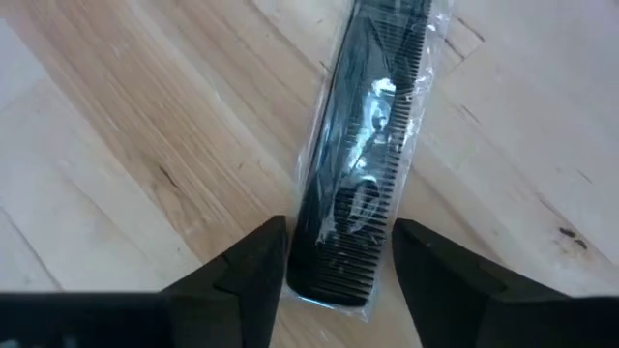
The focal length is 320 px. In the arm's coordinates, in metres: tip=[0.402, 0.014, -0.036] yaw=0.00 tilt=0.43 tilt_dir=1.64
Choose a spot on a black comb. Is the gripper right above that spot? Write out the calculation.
Black comb: pixel (340, 233)
Spot straight below the gripper: (340, 228)
Gap right in the picture ≈ -0.002 m
Gap up in the picture ≈ 0.002 m
Picture right, in the arm's axes = (cos(yaw), sin(yaw)) = (cos(0.00), sin(0.00)) = (1.000, 0.000)
Picture up, in the arm's axes = (-sin(yaw), cos(yaw)) = (0.000, 1.000)
Move = gap right * picture right + gap up * picture up = -0.002 * (1.000, 0.000) + 0.002 * (0.000, 1.000) = (-0.002, 0.002) m
New position = tip + move = (0.402, 0.014) + (-0.002, 0.002) = (0.400, 0.016) m
Length of the move = sqrt((-0.002)^2 + 0.002^2) = 0.003 m
Lined up (within 0.02 m)? 0.003 < 0.02, so yes
